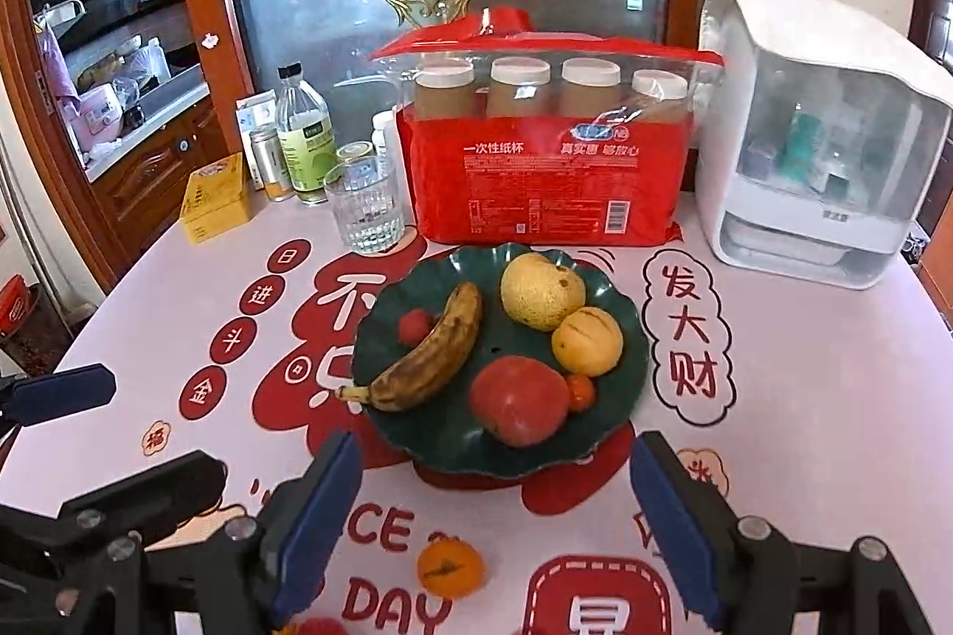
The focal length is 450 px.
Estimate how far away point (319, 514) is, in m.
0.082
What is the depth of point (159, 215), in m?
1.197
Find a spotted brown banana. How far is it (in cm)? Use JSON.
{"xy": [432, 355], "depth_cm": 33.1}
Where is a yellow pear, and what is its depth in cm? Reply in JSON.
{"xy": [543, 289], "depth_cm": 34.7}
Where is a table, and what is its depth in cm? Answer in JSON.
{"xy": [827, 400], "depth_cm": 32.4}
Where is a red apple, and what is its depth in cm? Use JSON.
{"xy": [521, 400], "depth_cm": 28.1}
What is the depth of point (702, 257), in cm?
46.1
